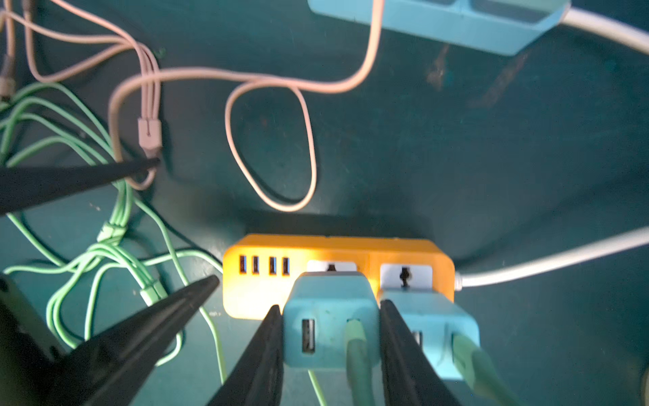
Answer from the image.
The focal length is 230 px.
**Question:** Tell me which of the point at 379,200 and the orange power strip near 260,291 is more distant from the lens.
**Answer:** point at 379,200

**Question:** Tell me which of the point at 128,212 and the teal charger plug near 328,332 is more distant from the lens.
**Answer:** point at 128,212

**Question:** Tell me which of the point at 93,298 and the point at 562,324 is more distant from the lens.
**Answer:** point at 93,298

